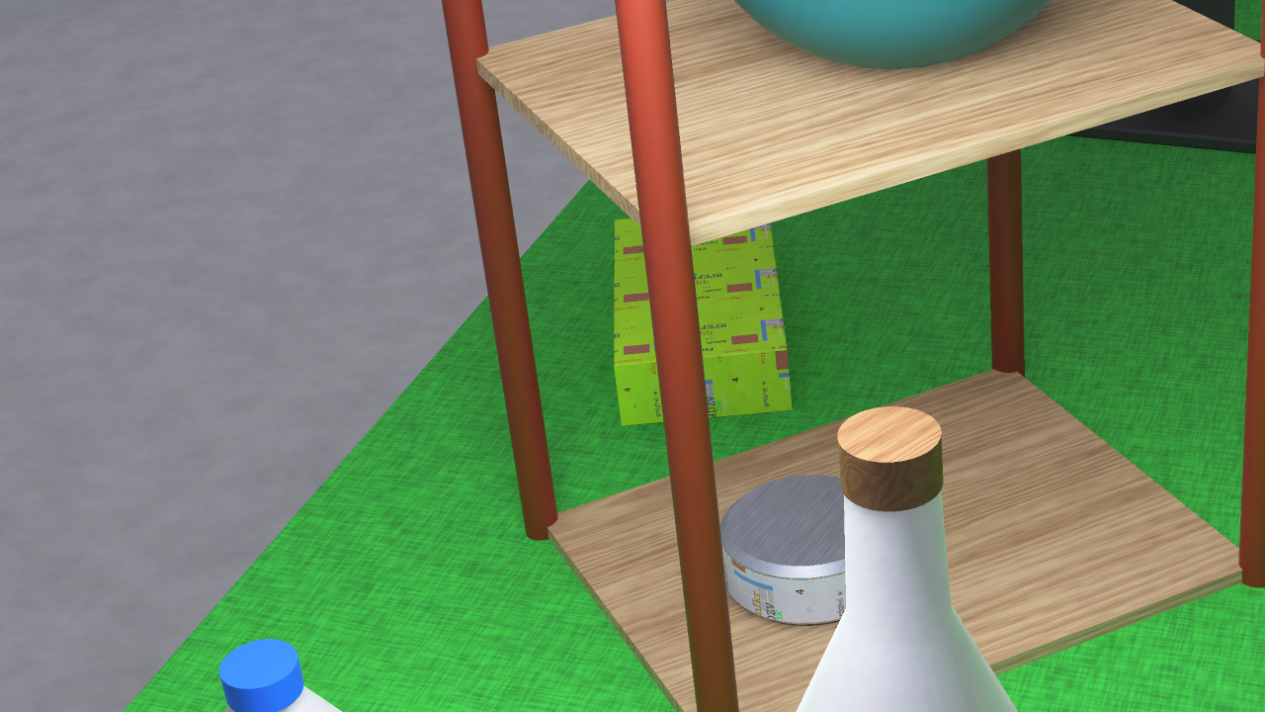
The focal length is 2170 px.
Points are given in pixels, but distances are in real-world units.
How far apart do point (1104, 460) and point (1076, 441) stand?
23 millimetres

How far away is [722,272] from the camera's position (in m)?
1.278

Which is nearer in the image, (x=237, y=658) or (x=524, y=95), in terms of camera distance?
(x=237, y=658)

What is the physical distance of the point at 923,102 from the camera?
902mm

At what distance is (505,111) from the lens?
129.09 inches

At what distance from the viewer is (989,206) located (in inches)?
45.85

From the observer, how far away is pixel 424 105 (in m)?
3.332

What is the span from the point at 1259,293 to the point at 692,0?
0.295 meters

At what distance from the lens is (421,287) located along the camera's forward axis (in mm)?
2812

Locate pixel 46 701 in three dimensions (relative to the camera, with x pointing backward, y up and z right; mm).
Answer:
(-2135, -340, -577)

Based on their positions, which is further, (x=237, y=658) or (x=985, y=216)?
(x=985, y=216)

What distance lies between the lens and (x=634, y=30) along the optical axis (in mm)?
771

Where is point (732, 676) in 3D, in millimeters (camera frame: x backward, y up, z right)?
(-922, -137, 43)

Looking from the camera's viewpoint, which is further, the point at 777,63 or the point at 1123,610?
the point at 1123,610

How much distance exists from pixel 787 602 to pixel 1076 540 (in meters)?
0.155

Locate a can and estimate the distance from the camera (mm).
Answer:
[788, 551], 1025 mm

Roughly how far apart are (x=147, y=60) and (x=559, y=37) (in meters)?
2.747

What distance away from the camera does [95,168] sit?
128.16 inches
